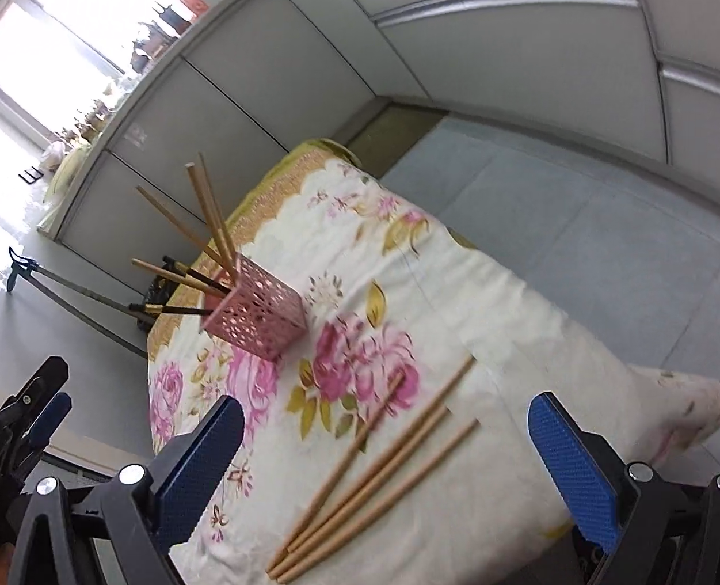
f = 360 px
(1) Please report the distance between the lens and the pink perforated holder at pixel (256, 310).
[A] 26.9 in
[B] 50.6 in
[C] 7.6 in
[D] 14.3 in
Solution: D
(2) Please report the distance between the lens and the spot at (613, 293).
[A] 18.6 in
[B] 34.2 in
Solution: A
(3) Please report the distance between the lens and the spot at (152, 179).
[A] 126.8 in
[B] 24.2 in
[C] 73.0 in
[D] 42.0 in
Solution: D
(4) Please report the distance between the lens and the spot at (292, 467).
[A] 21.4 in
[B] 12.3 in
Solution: B
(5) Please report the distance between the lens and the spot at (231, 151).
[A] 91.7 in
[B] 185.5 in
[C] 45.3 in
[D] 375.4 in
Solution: C
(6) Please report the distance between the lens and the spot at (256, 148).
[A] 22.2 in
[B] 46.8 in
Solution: B
